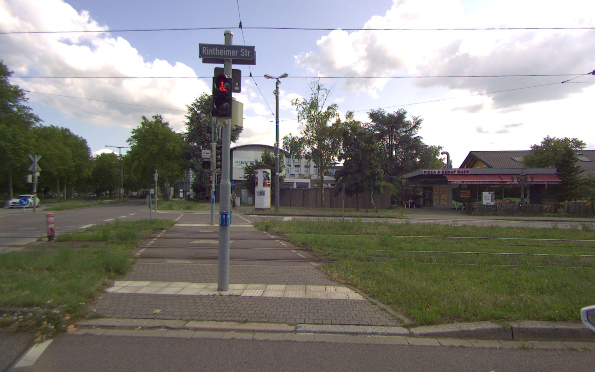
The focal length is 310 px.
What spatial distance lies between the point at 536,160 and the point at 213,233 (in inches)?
1294

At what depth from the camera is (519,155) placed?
123 ft

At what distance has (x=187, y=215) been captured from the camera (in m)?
19.0

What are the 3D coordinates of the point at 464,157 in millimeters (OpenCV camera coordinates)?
(23000, -4146, 42712)

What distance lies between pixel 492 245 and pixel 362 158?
2086 cm

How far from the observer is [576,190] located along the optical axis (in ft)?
89.7

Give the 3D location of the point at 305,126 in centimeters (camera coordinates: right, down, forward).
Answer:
(67, -676, 3467)

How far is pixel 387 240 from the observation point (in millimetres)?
8894

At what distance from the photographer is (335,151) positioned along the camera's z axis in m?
32.5

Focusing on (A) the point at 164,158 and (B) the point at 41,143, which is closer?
(A) the point at 164,158

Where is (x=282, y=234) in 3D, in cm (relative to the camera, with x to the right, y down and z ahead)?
(-60, 155, 1073)

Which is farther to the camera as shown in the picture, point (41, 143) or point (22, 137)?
point (41, 143)

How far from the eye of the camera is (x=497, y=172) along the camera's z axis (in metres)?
29.3

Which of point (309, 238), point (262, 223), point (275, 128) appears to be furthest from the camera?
point (275, 128)

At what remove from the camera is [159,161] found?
144ft

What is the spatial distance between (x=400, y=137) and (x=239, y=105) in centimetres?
5467

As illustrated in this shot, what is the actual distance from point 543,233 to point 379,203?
885 inches

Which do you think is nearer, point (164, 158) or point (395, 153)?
point (164, 158)

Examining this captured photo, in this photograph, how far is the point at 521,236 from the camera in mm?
10626

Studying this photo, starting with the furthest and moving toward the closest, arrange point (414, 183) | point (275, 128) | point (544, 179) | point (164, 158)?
point (164, 158) > point (414, 183) > point (544, 179) > point (275, 128)

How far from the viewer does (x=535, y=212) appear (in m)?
25.2

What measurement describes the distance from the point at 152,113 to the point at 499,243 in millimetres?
45910

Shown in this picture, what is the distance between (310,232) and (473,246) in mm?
5091
